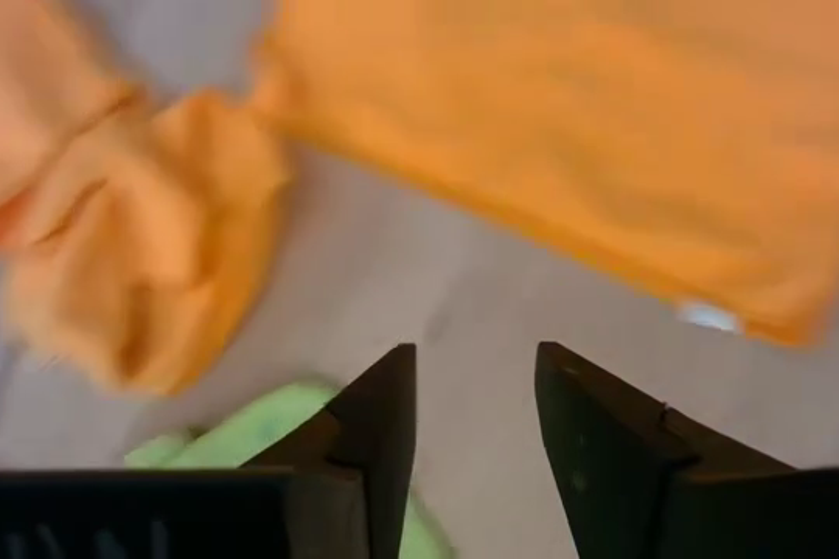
Q: If we cropped this photo down to only its left half, would the part of the orange towel at (676, 132) still be in it?
A: no
Q: Is the orange towel at (676, 132) neither right of the centre nor in the exact middle of the photo?
A: no
Q: To protect a centred gripper from the fluffy lime green microfiber towel at (258, 426), on which side should a bumper pad go, left or right?
A: left
Q: Assuming grippers parked at each side edge of the image and the closer one picks things up, will the left gripper pick up the white tag at (696, 312)?
A: no
